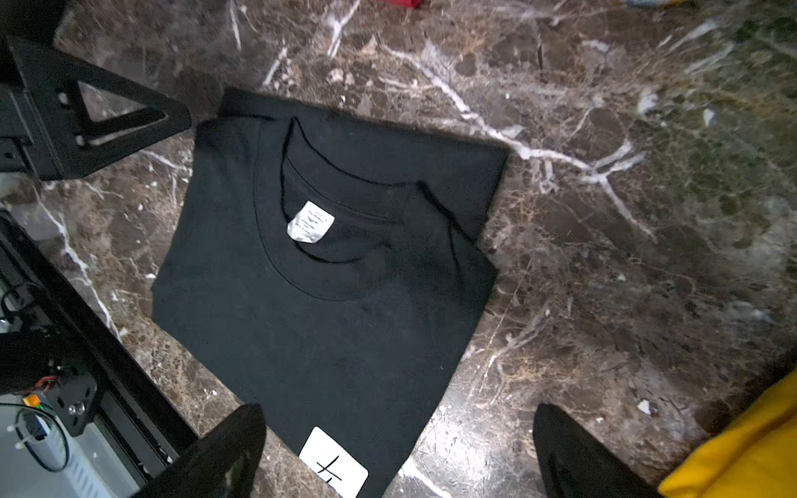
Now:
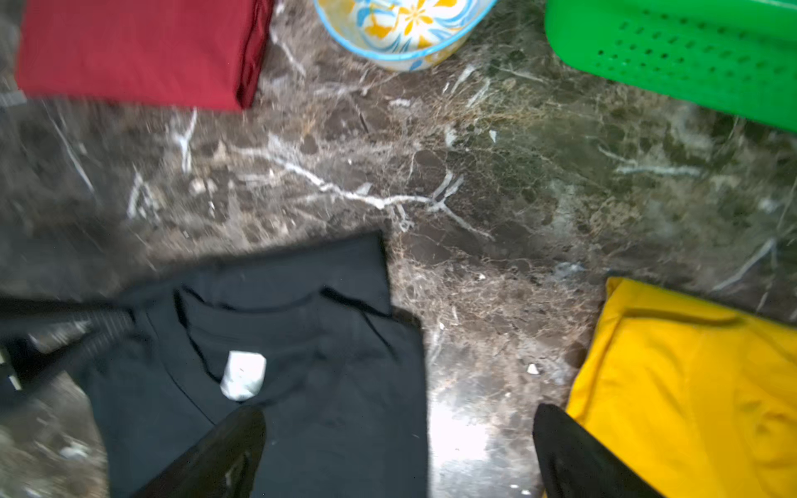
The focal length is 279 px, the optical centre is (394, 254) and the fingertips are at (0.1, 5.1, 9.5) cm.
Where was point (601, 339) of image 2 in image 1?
[765, 412]
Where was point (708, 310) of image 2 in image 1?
out of view
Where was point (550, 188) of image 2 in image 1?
[765, 206]
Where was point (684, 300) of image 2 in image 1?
out of view
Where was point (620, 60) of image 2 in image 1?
out of view
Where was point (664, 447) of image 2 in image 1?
out of view
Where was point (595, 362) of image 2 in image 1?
[746, 437]
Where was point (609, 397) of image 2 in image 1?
[754, 484]
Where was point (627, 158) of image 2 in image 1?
out of view
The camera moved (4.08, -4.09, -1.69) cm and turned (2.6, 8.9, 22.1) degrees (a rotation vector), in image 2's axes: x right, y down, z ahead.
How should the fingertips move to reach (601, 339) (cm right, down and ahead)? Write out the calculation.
Same point in image 1: (765, 412)
Lens distortion: small
With the camera's turn undone = (765, 412) rotated by (-2.6, -8.9, -22.1) degrees = (696, 278)
Shift in x = 696 - 601 = 95 px
Pixels from centre = 696 - 394 = 302 px
Depth = (focal length * move right - pixels from centre * move ahead) / shift = (279 * 4.08 - 302 * (-1.69)) / 95 = (1138.32 - (-510.38)) / 95 = 1648.7 / 95 = 17.4 cm
Right of the camera: about 12.9 cm
Down from the camera: about 4.9 cm
Offset = (right, down, depth) - fingertips = (12.9, 4.9, 17.4) - (0.1, 5.1, 9.5) = (12.8, -0.2, 7.9) cm
Would closing now pinch that exact spot? no
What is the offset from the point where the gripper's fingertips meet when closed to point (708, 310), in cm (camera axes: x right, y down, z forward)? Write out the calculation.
Same point in image 1: out of view, so can't triangulate
Estimated depth: about 16.5 cm
Right of the camera: about 18.6 cm
Down from the camera: about 3.1 cm
Offset = (right, down, depth) - fingertips = (18.6, 3.1, 16.5) - (0.1, 5.1, 9.5) = (18.5, -2.0, 7.0) cm
Would closing now pinch that exact spot? no
